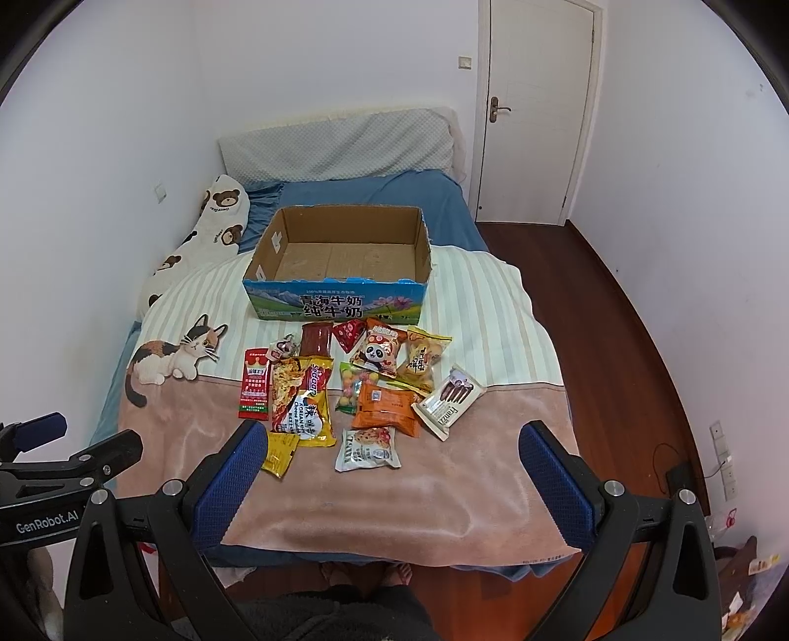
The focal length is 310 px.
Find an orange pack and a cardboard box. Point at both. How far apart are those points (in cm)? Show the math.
Orange pack: pixel (379, 406), depth ≈ 47.5 cm
Cardboard box: pixel (321, 261), depth ≈ 66.1 cm
Offset across the image ≈ 30.8 cm
Depth offset = 66.1 - 47.5 = 18.6 cm
Total distance = √(offset across the image² + depth offset²) = √(30.8² + 18.6²) = 36.0 cm
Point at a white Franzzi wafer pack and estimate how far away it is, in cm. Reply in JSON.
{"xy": [458, 390], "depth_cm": 49.0}
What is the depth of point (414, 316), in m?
0.56
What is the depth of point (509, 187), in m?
1.96
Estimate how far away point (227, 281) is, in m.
0.61
